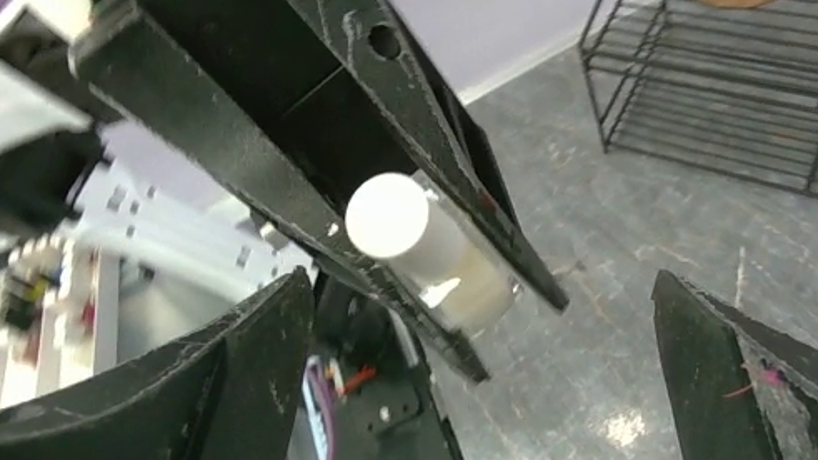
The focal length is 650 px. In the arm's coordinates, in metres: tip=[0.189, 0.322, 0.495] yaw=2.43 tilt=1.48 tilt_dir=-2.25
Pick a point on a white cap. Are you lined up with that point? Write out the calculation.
White cap: pixel (397, 224)
Where the gripper would land if lowered straight down: (488, 294)
Error right in the picture: about -0.012 m
Error up in the picture: about 0.007 m
Picture right, in the arm's axes = (cos(yaw), sin(yaw)) = (cos(2.43), sin(2.43)) = (-0.757, 0.653)
Picture up, in the arm's axes = (-sin(yaw), cos(yaw)) = (-0.653, -0.757)
Move = error right * picture right + error up * picture up = -0.012 * (-0.757, 0.653) + 0.007 * (-0.653, -0.757) = (0.005, -0.013) m
New position = tip + move = (0.189, 0.322) + (0.005, -0.013) = (0.194, 0.309) m
Distance to move = sqrt(0.005^2 + (-0.013)^2) = 0.014 m
Lined up (within 0.02 m)? 0.014 < 0.02, so yes
